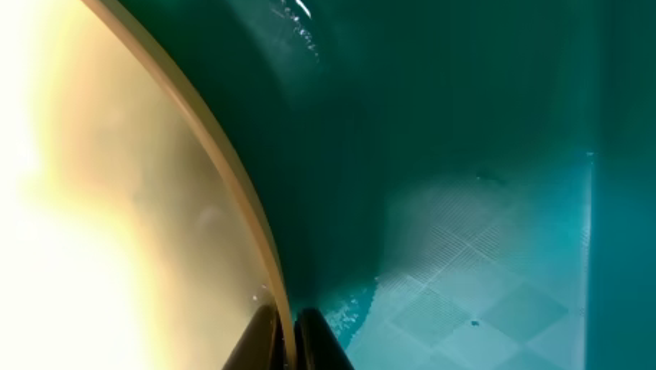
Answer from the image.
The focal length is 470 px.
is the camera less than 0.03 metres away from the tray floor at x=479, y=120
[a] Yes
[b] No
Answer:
[b]
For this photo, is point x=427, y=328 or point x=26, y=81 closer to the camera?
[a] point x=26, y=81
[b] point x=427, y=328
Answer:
[a]
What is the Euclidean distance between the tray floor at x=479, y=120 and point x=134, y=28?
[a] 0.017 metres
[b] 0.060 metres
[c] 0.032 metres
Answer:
[b]
